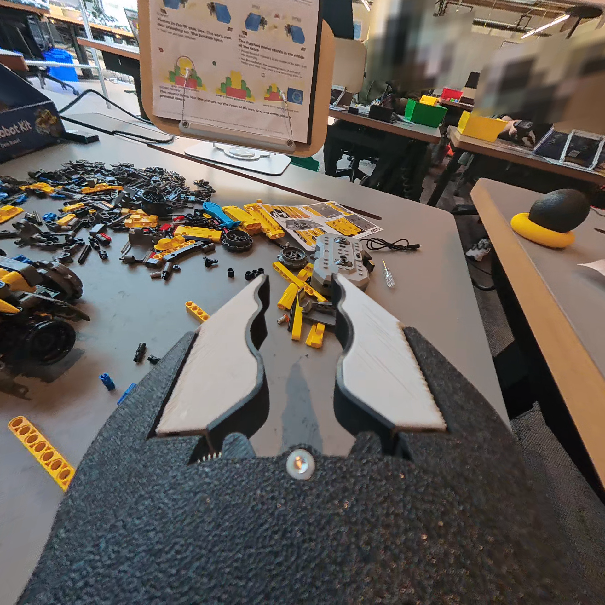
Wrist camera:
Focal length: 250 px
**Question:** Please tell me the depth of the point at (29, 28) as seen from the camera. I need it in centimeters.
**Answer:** 238.5 centimeters

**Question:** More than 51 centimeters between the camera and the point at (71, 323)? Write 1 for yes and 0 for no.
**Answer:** 0

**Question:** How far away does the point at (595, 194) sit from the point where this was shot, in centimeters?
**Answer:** 131.8 centimeters

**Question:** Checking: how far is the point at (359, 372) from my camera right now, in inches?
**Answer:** 3.0 inches

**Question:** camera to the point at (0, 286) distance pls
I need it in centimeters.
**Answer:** 15.3 centimeters

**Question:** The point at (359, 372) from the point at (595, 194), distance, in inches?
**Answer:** 80.1 inches

